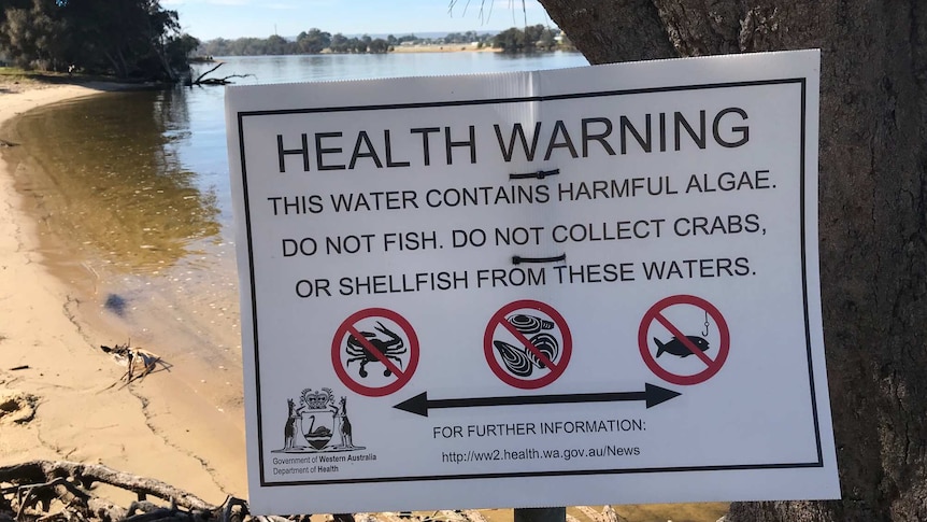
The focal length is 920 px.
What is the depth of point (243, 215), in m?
0.94
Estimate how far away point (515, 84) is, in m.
0.91
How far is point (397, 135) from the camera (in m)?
0.93
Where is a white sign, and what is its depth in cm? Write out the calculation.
Pixel: (532, 287)
Edge pixels: (244, 300), (816, 274)
Size in the image = √((816 - 244)² + (300 - 274)²) = 573 px
Actual size ≈ 59.0 cm
Depth = focal length · actual size / size in the image = 920 · 59.0 / 573 = 94.7 cm
